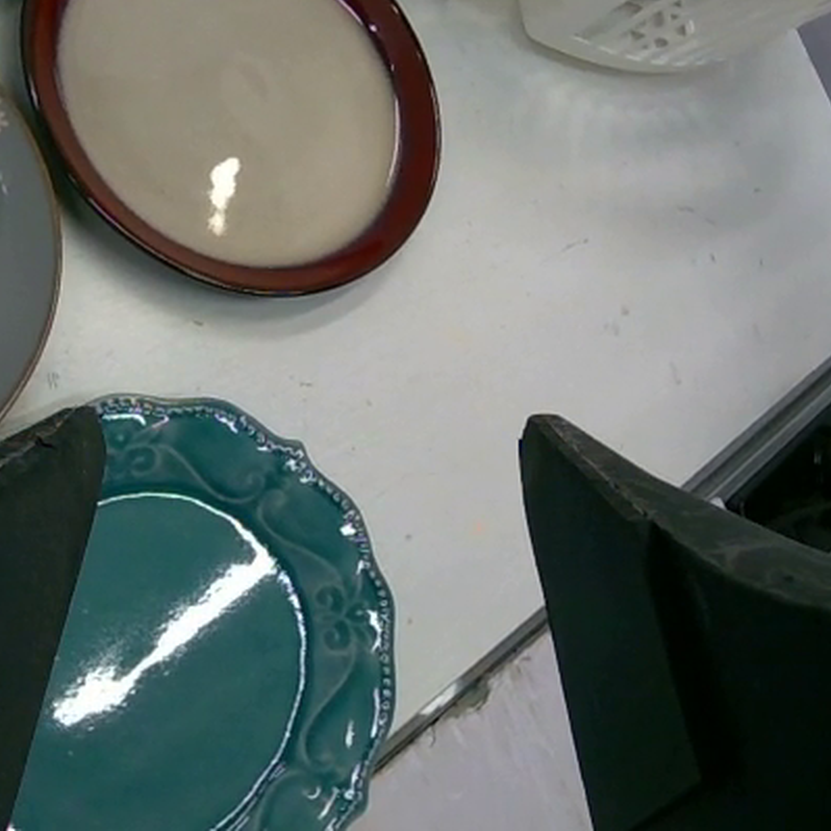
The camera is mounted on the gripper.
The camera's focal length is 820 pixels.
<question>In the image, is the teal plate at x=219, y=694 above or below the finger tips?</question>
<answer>below</answer>
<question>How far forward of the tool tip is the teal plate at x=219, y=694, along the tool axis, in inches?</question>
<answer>0.5</answer>
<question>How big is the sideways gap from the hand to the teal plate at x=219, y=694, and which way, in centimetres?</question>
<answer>left 4.1</answer>
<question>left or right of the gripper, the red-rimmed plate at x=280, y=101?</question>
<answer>left</answer>
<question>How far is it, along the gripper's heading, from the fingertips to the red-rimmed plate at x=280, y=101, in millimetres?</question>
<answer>260</answer>
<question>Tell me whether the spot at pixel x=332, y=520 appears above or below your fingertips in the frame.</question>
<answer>below</answer>
